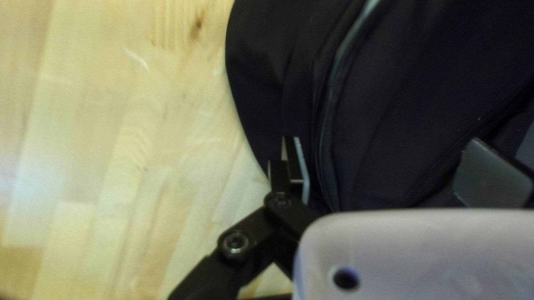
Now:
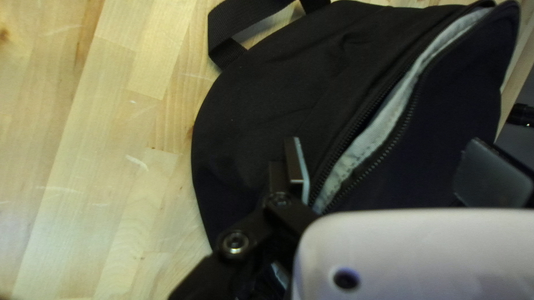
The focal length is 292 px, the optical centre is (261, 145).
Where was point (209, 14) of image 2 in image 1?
out of view
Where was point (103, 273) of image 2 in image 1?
[105, 179]
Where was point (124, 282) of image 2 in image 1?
[128, 191]
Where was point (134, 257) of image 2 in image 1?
[137, 166]
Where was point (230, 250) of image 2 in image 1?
on the gripper
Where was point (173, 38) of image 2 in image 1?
out of view
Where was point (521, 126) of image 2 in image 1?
out of view
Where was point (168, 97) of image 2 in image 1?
out of view
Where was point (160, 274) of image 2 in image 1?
[164, 187]
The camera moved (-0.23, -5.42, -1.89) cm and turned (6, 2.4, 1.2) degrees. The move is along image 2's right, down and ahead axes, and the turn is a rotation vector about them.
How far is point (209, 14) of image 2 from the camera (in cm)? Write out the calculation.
Same point in image 1: out of view, so can't triangulate
Depth by eye ≈ 22.9 cm
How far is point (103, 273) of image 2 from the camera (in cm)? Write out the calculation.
Same point in image 1: (105, 179)
Lens distortion: small
With the camera's turn undone = (105, 179) rotated by (-6, -2.4, -1.2) degrees = (87, 215)
Disparity in y = 215 - 273 = -58 px
Pixels from centre = 215 - 145 = 70 px
Depth = (focal length * move down - pixels from centre * move ahead) / disparity = (292 * (-5.42) - 70 * (-1.89)) / (-58) = (-1582.64 - (-132.3)) / (-58) = -1450.34 / (-58) = 25.0 cm
